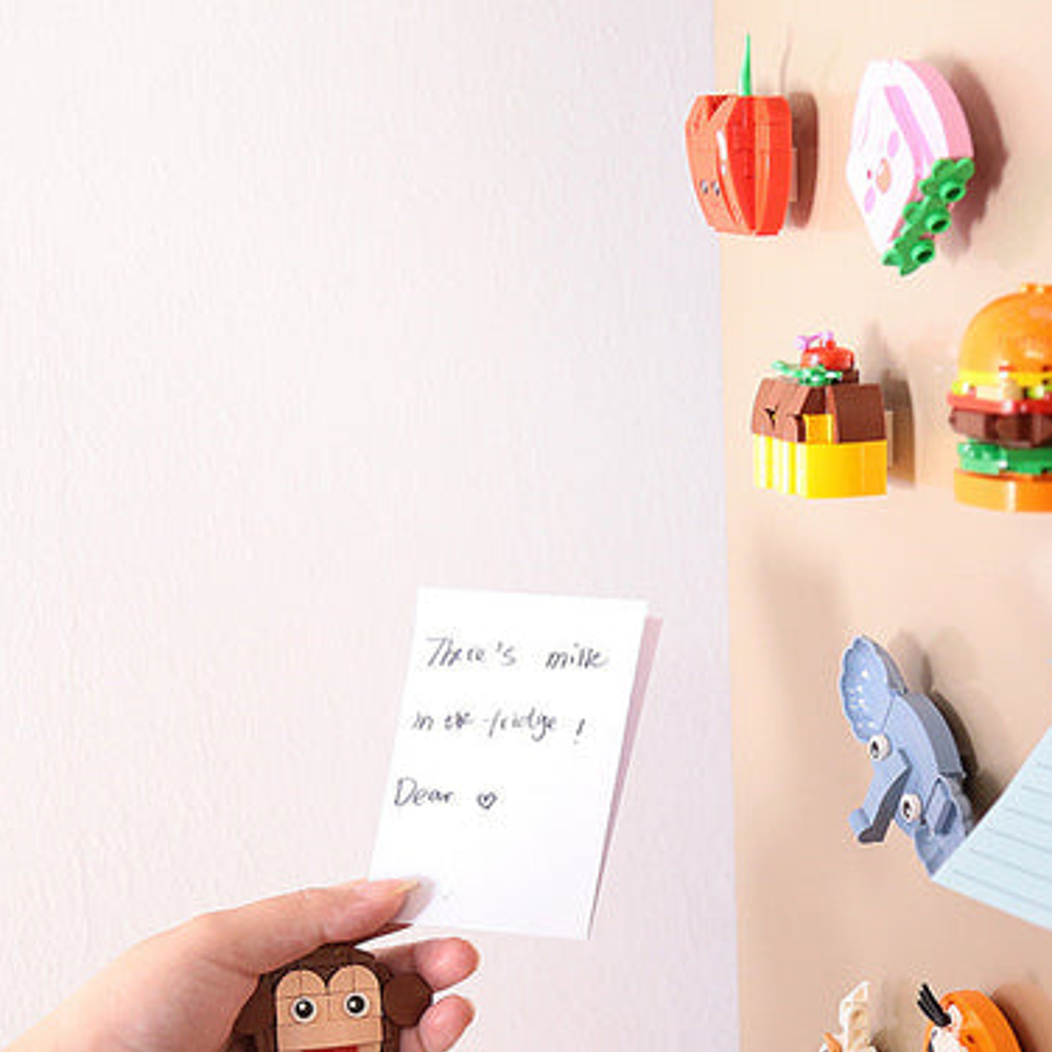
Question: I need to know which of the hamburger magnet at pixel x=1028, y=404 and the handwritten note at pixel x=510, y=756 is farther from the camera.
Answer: The handwritten note.

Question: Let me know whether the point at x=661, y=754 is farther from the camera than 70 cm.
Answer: Yes.

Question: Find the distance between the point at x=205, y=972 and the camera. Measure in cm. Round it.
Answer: 80 cm.

